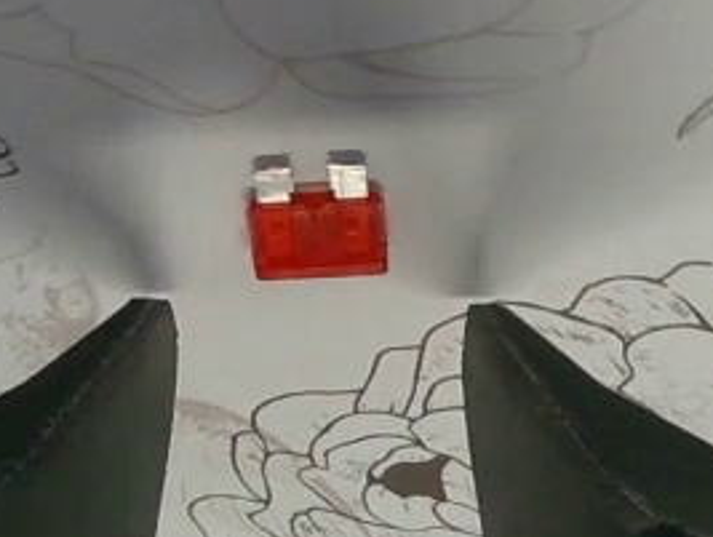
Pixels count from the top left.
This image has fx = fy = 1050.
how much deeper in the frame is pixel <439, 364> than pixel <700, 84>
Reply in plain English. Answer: Roughly 0.04 metres farther from the camera.
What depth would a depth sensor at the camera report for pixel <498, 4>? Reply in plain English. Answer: Roughly 0.12 metres from the viewpoint.
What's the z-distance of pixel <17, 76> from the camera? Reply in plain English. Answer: 0.13 metres or so.
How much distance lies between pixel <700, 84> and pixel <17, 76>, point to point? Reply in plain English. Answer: Just about 0.08 metres.
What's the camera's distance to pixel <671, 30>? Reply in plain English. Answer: The camera is 0.12 metres from pixel <671, 30>.
